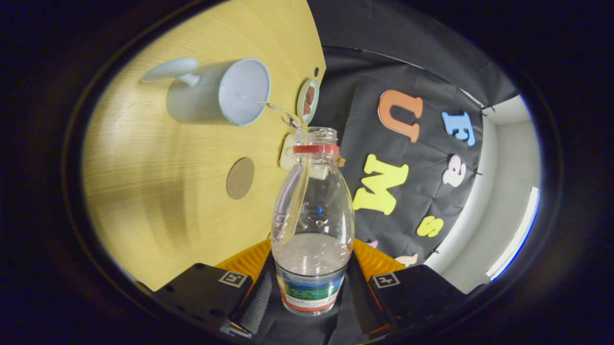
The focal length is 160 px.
Pick the nearer of the bottle at column 312, row 211 and the brown round coaster at column 240, row 178. the bottle
camera to the spot at column 401, row 228 longer than camera to the spot at column 330, row 269? yep
Find the real distance, not the image one, between the bottle at column 312, row 211 and the brown round coaster at column 240, row 178. Measure in cm. Roughly is fine. Say it as you would aloud. thirty-two centimetres
Along the viewing direction, how far away is the spot at column 407, row 207? Measure in cm. Roughly is fine. Say it as you would aloud. eighty-seven centimetres
Distance from camera: which is greater, the spot at column 370, row 86 or the spot at column 328, row 214? the spot at column 370, row 86
